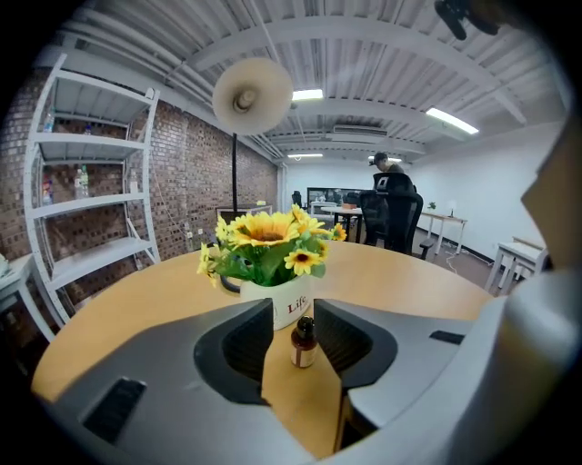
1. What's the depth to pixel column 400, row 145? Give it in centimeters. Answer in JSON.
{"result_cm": 339.1}
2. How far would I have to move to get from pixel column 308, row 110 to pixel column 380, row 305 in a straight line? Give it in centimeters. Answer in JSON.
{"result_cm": 324.7}
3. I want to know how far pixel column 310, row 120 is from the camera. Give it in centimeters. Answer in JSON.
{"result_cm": 301.9}
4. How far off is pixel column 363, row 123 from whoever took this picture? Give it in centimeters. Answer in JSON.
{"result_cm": 291.4}
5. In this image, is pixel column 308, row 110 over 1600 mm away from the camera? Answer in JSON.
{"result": true}
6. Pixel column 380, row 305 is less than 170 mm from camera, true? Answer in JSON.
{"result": false}
